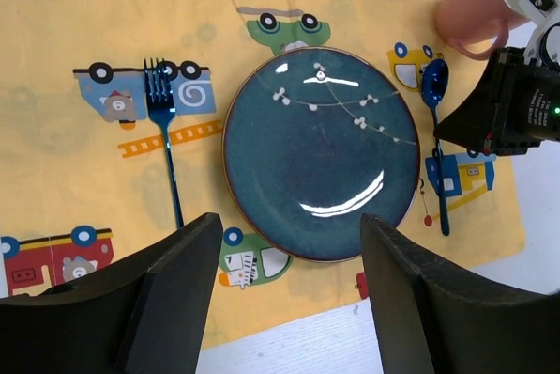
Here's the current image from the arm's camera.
### If we only count the gripper's forward direction, how far is the cloth near (86,194) from the fingertips? Tell me briefly.
The cloth near (86,194) is 0.105m ahead.

### How far in front of the tool tip does the fork near (159,92) sit along the approach axis, ignoring sideways offset? Tell me briefly.
About 0.192m, forward only.

### Does the plate near (322,142) lie left or right of the jaws? Tell me briefly.
Right, I think.

### left/right distance from the fingertips to the cloth near (86,194)
Tell me briefly.
For the cloth near (86,194): 0.178m to the left.

### How much further along its pointing direction must the tool tip go to reach the level of the plate near (322,142)? Tell me briefly.
About 0.190m along the axis.

### Tell me which way, left or right, the TCP should go for the fork near (159,92). Tell me briefly.
My answer: left.

